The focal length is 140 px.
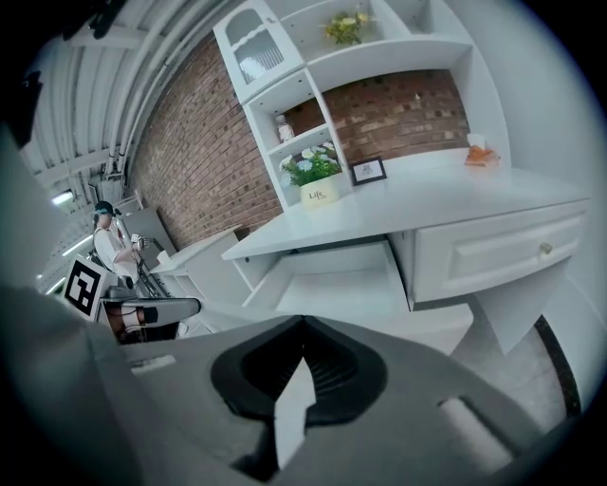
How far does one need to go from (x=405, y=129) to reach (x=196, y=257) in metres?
1.355

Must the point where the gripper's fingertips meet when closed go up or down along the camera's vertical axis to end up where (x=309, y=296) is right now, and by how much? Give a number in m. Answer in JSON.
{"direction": "down", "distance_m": 0.095}

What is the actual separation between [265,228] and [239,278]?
768 millimetres

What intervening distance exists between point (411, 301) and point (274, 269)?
14.77 inches

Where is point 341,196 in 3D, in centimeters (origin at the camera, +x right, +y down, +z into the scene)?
(12.6, -16.0, 46.7)

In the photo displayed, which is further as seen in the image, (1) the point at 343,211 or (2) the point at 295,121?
(2) the point at 295,121

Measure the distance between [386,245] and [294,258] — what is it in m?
0.290

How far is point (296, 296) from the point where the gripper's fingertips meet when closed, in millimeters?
315

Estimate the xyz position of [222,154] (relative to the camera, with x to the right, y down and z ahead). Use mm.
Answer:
(-614, -659, 877)

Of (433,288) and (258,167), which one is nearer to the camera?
(433,288)

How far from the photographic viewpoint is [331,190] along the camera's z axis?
41.0 centimetres

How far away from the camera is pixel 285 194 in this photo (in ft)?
1.950

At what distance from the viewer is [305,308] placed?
1.114 feet

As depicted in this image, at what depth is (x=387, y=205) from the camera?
9.36 inches

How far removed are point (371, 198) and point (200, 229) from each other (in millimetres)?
1638

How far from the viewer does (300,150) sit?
61.4 cm

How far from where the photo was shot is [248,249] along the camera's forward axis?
0.926 ft

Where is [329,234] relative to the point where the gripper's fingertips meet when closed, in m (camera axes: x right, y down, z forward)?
(0.044, -0.065, 0.103)

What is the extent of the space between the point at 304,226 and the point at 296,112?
30.30 inches

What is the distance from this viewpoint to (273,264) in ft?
1.575

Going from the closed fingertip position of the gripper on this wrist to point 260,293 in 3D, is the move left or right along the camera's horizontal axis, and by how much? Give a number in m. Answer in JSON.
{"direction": "left", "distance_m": 0.113}

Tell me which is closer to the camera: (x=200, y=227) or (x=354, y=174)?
(x=354, y=174)

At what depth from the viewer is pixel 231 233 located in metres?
1.018

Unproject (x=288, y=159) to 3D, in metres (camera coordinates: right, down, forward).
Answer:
(-0.045, -0.230, 0.363)

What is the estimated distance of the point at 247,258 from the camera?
0.381 meters

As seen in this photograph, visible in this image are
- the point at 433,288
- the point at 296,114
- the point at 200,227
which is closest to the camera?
the point at 433,288

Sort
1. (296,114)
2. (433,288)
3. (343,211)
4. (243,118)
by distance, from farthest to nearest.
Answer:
(243,118) > (296,114) > (343,211) > (433,288)
